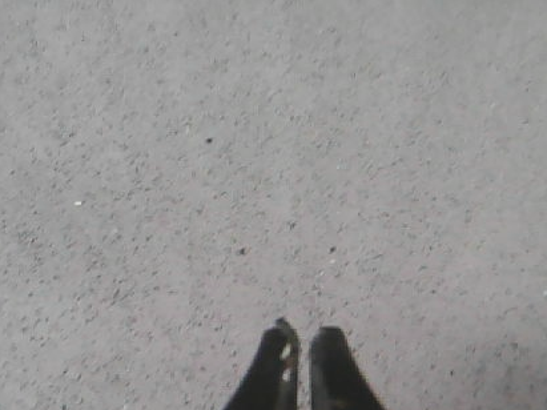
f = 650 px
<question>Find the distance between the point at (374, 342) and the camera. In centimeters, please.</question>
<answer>I'd estimate 40.0 cm.</answer>
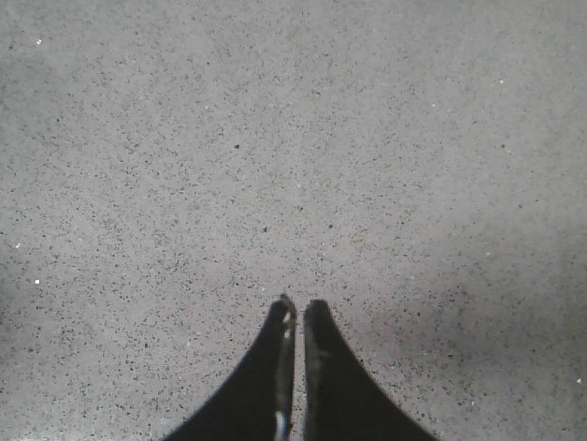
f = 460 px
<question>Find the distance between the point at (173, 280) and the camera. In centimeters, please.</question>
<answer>I'd estimate 40.7 cm.</answer>
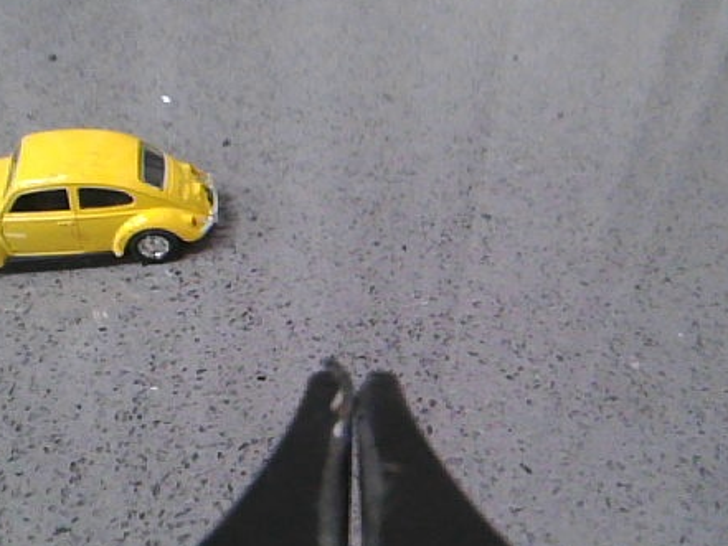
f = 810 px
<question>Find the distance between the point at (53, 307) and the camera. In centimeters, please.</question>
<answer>I'd estimate 29.5 cm.</answer>
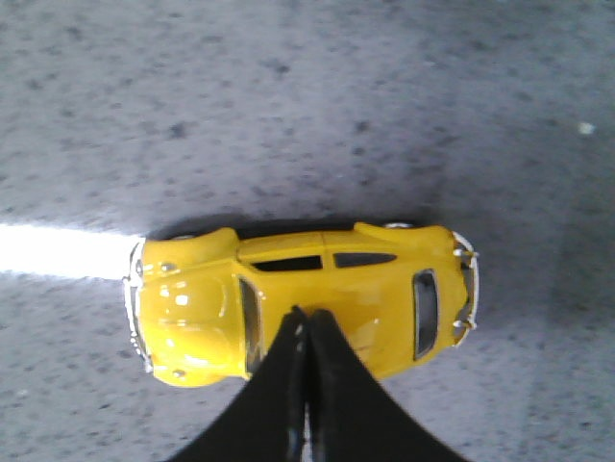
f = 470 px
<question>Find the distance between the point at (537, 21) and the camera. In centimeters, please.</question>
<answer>I'd estimate 15.4 cm.</answer>
